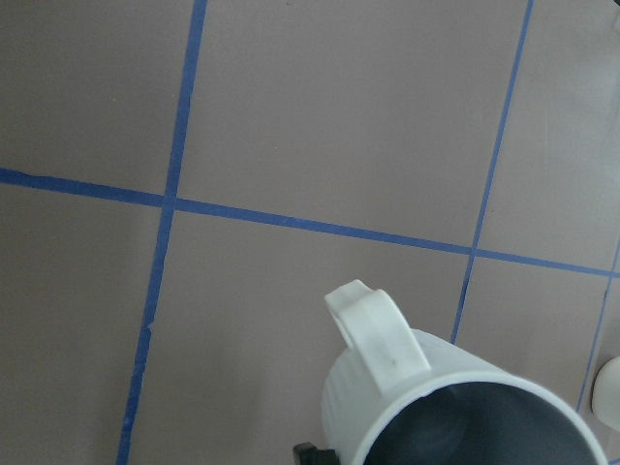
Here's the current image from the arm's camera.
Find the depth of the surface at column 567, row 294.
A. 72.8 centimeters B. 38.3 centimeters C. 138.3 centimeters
A. 72.8 centimeters
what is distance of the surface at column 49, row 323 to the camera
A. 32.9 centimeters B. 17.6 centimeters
A. 32.9 centimeters
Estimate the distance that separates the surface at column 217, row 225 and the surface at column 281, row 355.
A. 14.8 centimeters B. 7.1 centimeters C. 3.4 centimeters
A. 14.8 centimeters
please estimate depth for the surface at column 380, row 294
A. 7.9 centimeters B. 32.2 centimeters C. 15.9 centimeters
C. 15.9 centimeters
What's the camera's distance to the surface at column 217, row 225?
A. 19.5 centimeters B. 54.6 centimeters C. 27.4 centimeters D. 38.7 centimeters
D. 38.7 centimeters
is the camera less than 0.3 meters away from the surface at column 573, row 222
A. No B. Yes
A. No
